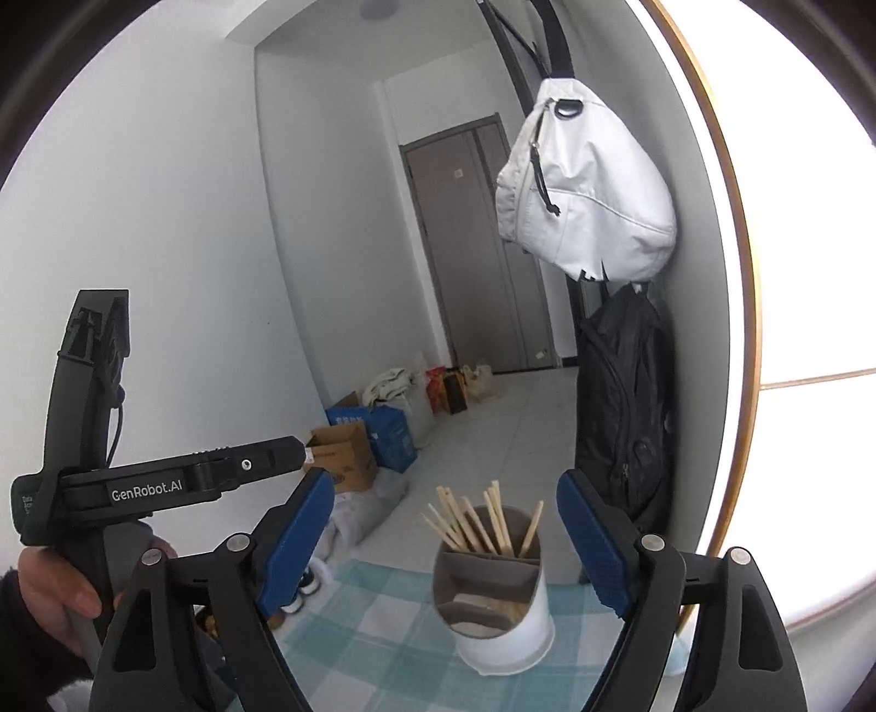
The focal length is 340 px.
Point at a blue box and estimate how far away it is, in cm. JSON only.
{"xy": [390, 438], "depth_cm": 150.3}
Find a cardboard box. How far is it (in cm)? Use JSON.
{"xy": [335, 448], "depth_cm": 121.0}
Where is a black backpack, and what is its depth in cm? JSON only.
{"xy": [624, 448], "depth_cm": 41.6}
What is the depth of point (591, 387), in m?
0.44
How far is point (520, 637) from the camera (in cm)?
24.4
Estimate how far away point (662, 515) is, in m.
0.44
